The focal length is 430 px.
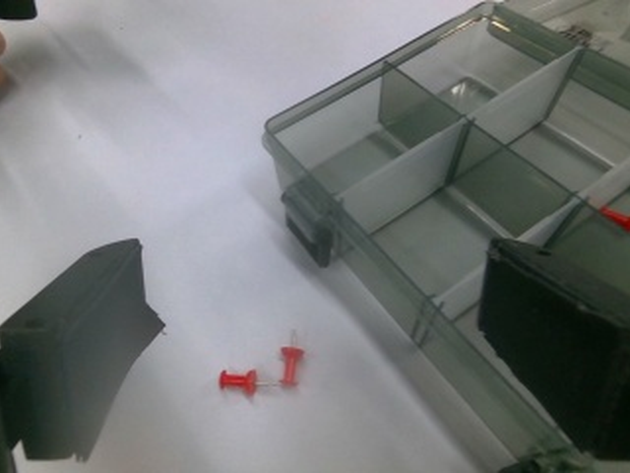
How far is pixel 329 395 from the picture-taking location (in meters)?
0.157

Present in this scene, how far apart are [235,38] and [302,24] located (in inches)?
1.74

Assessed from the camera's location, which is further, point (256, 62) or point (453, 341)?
point (256, 62)

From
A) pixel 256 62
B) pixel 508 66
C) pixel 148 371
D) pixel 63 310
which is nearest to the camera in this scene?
pixel 63 310

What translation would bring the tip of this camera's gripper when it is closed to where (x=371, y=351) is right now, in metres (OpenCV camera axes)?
(0.023, 0.037, 0.052)

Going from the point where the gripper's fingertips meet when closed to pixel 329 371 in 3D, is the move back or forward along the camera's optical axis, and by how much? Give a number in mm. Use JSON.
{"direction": "forward", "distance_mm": 49}

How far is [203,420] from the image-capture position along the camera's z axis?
6.06 inches

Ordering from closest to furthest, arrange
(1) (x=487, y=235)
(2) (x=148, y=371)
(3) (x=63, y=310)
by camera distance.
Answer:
(3) (x=63, y=310) < (2) (x=148, y=371) < (1) (x=487, y=235)

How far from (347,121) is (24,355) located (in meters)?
0.172

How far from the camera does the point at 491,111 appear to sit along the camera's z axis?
0.178m

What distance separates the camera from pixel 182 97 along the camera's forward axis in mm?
248

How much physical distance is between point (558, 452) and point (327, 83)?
0.200 m

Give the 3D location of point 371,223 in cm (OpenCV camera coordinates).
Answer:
(2.3, -0.5, 18.2)

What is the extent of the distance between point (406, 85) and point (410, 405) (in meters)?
0.128

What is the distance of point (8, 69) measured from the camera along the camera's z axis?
0.913ft

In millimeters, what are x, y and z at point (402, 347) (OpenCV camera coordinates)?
(33, 42, 165)

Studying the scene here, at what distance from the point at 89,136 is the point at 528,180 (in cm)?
22.4

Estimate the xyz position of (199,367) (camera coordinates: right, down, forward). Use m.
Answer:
(-0.045, 0.051, 0.164)

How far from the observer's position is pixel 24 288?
0.188m

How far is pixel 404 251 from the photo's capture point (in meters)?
0.186

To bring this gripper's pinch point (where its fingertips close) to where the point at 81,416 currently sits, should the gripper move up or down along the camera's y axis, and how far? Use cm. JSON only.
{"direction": "down", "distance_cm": 2.2}

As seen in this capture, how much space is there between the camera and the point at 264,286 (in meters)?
0.181

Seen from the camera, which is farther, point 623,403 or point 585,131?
point 585,131

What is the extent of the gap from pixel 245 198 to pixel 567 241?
0.439 ft

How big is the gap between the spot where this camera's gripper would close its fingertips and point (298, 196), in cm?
5.6

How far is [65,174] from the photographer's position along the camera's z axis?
22.3cm

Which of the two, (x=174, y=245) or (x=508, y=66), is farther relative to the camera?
(x=508, y=66)
